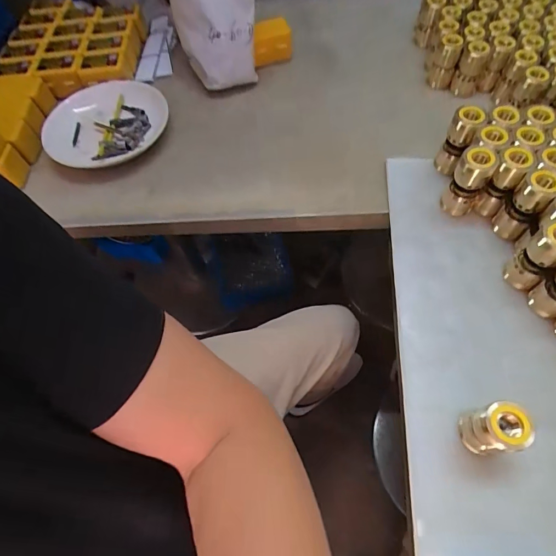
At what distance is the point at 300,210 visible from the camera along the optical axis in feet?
1.725

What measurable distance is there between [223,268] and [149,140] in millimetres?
657

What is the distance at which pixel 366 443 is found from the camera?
3.333ft

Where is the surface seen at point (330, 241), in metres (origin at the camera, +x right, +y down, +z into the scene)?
(0.171, -0.118, 1.198)

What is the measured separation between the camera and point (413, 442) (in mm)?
397

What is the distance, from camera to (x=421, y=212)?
1.662 ft

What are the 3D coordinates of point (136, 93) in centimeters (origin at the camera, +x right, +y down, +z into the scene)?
(-24.2, -31.4, 63.3)

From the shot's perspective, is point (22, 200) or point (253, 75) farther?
point (253, 75)

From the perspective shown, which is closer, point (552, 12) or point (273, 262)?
point (552, 12)

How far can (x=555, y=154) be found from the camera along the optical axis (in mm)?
437

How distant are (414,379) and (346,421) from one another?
0.701 m

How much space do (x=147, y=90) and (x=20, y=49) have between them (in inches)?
10.52

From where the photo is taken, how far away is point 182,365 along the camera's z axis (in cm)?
23.8

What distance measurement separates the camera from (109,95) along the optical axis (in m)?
0.642

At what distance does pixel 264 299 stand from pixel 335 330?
650 mm

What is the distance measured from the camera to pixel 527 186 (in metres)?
0.432

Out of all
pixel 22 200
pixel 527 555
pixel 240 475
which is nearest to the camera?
pixel 22 200

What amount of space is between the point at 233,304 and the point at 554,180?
0.989 m

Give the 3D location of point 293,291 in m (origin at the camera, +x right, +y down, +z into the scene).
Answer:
(0.053, 0.045, 1.251)

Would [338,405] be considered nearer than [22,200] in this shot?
No

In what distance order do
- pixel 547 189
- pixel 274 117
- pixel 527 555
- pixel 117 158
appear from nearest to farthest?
1. pixel 527 555
2. pixel 547 189
3. pixel 117 158
4. pixel 274 117

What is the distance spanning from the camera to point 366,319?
118.0 cm

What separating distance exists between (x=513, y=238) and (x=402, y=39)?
0.497 meters
